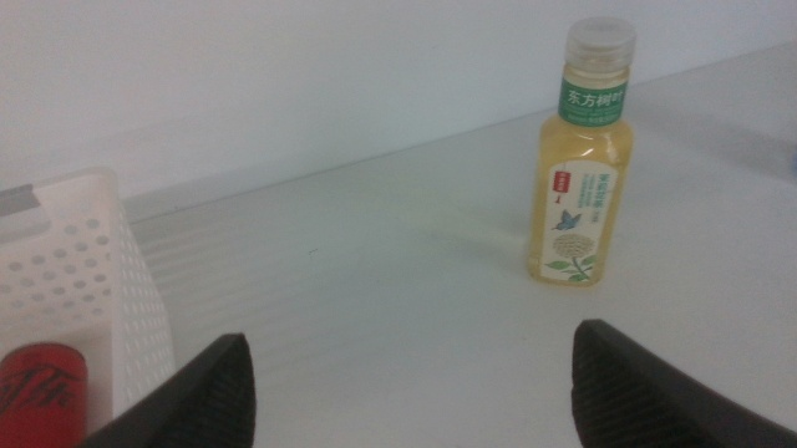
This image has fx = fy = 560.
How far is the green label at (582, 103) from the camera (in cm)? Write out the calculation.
Real size ≈ 3.8 cm
Edges: (559, 102), (621, 106)
Size in pixels = √((621 − 559)² + (106 − 102)²) = 62 px
Depth = focal length × real size ÷ size in pixels = 560 × 3.8 ÷ 62 = 34.3 cm
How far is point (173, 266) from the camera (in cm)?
52.4
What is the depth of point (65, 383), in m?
0.376
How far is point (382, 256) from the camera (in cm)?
50.5
